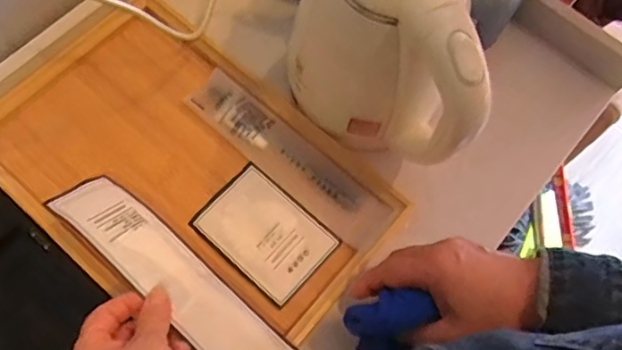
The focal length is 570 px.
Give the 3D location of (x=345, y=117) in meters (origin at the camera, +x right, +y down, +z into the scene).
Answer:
(0.031, -0.052, 0.518)

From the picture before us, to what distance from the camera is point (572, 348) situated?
261 mm

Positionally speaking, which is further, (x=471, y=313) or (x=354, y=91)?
(x=354, y=91)

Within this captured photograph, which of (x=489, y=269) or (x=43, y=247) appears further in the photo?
(x=43, y=247)

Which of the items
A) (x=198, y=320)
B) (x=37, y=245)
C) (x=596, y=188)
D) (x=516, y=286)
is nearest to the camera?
(x=516, y=286)

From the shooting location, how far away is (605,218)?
4.644 feet

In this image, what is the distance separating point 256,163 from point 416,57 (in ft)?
0.597

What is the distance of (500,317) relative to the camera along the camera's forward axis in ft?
1.218

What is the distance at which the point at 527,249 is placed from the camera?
1285 millimetres

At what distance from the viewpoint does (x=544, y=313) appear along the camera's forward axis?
361mm

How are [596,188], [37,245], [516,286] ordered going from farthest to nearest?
1. [596,188]
2. [37,245]
3. [516,286]

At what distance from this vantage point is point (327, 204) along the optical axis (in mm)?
496

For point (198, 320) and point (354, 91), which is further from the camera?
point (354, 91)

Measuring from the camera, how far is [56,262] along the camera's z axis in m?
0.451

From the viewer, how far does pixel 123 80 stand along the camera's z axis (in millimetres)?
529

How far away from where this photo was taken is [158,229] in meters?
0.443

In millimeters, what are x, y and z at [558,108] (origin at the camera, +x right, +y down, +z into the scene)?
(272, -73, 629)

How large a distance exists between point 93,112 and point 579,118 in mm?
501

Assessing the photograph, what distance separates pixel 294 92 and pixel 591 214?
1.129 metres

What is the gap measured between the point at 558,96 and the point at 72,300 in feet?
1.698

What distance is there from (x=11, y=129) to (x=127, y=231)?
0.548ft

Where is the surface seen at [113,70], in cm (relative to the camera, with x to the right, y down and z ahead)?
(-18.3, -9.7, 53.1)

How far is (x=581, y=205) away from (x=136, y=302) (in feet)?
4.157
